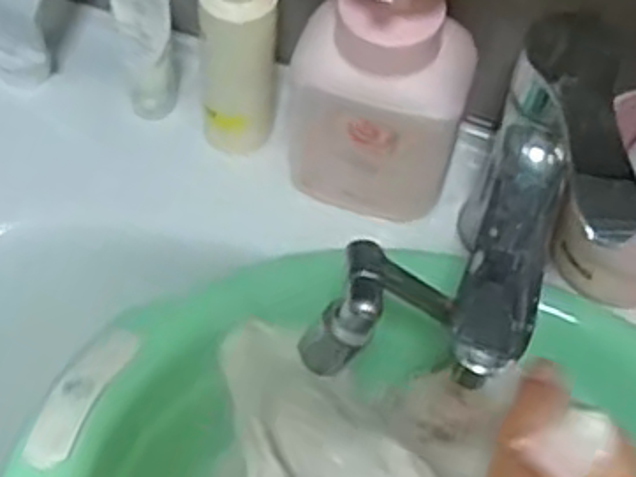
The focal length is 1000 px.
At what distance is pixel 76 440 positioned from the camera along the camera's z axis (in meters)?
0.430

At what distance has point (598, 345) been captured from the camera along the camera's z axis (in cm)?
54.4

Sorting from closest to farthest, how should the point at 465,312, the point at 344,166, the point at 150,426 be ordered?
the point at 465,312
the point at 150,426
the point at 344,166

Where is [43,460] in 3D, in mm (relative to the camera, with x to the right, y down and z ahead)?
(-114, 92, 418)

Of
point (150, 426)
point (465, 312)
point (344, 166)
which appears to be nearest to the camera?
point (465, 312)

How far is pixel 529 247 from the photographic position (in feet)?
1.463

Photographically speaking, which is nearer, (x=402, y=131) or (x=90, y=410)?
(x=90, y=410)

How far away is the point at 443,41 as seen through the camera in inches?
19.72

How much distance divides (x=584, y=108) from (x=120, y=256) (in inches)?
11.52

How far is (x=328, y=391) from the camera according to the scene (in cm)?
42.7

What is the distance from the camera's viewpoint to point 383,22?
0.464 m

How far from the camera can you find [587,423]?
33.9 centimetres

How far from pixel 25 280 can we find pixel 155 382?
0.146 meters

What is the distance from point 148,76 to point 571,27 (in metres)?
0.257

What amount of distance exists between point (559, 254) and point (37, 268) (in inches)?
11.77

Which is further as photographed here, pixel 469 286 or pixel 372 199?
pixel 372 199

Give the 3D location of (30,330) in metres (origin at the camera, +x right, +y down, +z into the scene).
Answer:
(-0.164, 0.052, 0.575)

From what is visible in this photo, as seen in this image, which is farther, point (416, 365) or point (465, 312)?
point (416, 365)

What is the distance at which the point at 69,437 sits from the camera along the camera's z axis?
17.00 inches

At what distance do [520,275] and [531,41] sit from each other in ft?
0.343

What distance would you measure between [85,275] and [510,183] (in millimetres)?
261

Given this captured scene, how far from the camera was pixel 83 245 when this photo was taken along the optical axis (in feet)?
1.935

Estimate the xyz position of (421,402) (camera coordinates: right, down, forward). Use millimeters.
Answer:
(58, 92, 559)
